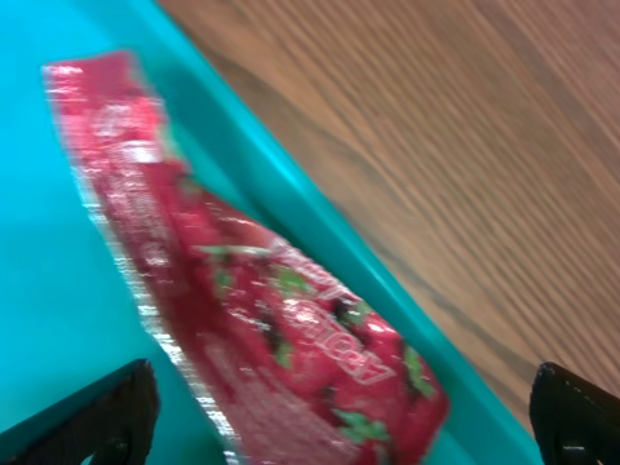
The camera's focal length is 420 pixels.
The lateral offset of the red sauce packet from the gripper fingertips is 0.6 cm to the left.
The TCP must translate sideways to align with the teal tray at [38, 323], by 8.5 cm to the left.
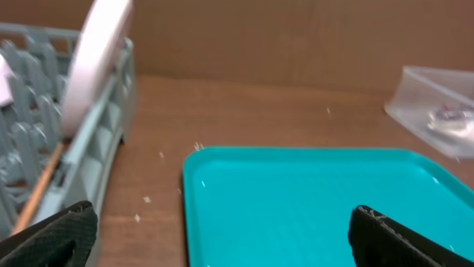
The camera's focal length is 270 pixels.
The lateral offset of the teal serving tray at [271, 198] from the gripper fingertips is 5.8 cm to the right.
